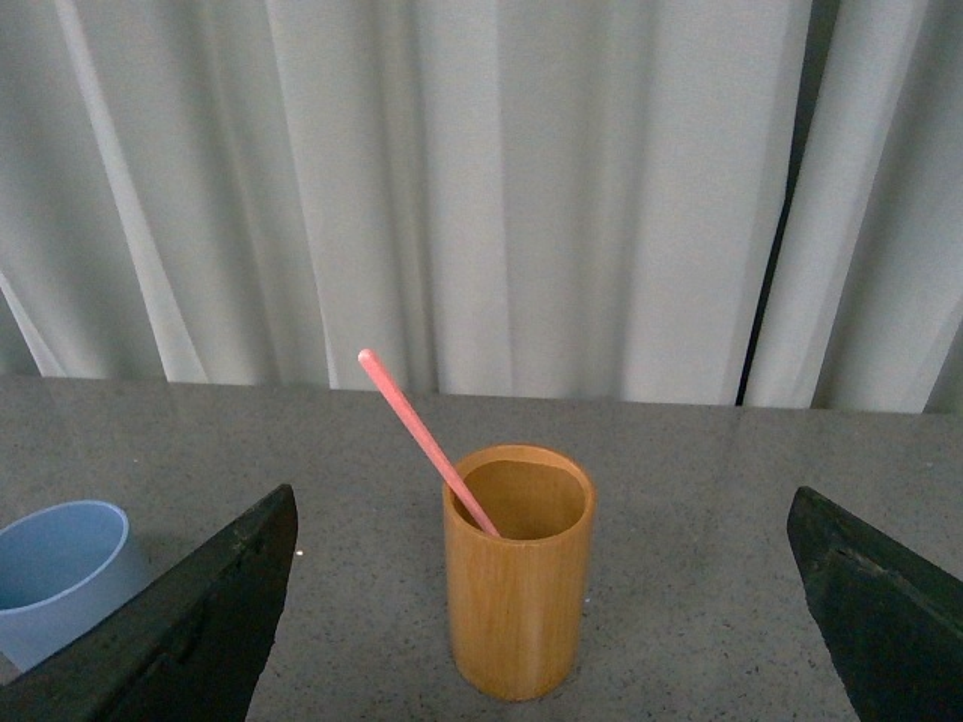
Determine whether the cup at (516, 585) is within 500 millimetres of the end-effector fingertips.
yes
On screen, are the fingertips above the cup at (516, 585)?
yes
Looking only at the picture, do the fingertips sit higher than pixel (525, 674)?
yes
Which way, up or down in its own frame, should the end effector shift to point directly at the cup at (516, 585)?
down
